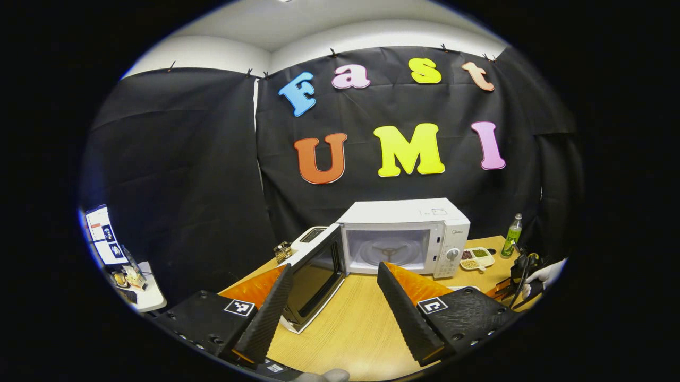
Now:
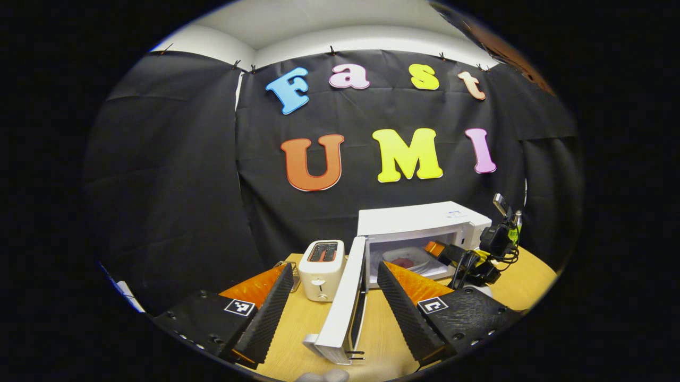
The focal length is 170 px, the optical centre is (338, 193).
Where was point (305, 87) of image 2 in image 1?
[311, 90]
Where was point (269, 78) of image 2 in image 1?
[280, 84]
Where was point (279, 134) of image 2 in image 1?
[292, 134]
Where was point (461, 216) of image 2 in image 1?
[440, 214]
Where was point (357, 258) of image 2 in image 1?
[320, 238]
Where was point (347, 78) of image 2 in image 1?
[349, 79]
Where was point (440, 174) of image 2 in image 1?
[442, 169]
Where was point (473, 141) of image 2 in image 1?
[480, 136]
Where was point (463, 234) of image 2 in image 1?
[438, 232]
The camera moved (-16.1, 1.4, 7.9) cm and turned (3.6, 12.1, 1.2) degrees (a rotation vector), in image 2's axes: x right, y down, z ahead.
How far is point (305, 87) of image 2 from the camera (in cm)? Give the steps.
In image 1: (311, 90)
Lens distortion: too large to triangulate
Estimated depth: about 73.2 cm
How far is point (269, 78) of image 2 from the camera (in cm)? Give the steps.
In image 1: (280, 84)
Lens distortion: too large to triangulate
Estimated depth: about 72.9 cm
